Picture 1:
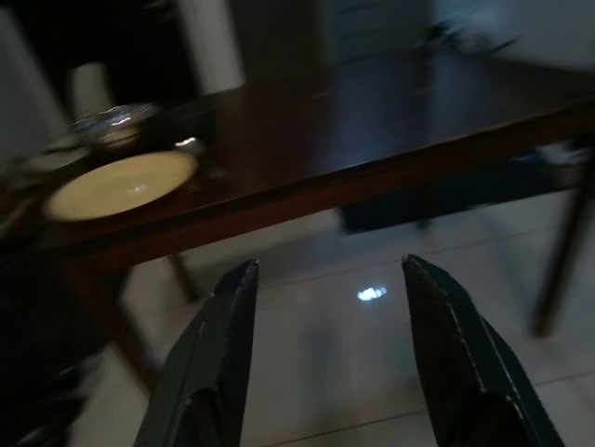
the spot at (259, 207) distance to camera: 48.5 cm
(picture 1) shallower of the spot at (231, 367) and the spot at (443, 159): The spot at (231, 367)
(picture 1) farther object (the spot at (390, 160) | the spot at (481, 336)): The spot at (390, 160)
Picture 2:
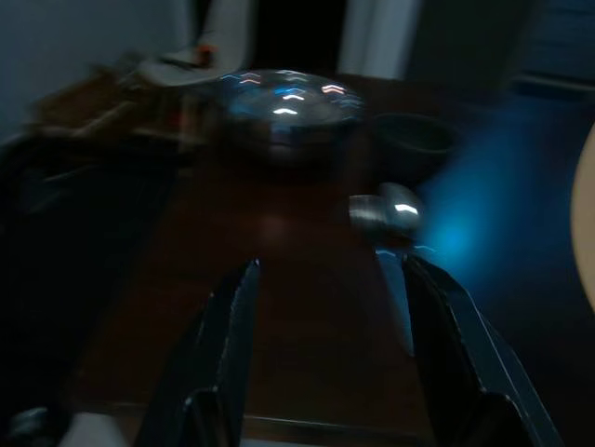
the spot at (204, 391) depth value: 6.5 cm
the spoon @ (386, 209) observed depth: 36.0 cm
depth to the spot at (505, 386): 6.6 cm
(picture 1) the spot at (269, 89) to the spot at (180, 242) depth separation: 43.2 cm
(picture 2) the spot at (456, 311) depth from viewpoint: 7.9 cm
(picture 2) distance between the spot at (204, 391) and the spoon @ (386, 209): 31.4 cm
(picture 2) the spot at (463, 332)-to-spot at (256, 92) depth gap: 38.6 cm
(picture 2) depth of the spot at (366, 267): 31.0 cm
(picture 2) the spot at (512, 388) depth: 6.6 cm
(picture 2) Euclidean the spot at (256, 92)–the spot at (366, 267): 26.9 cm
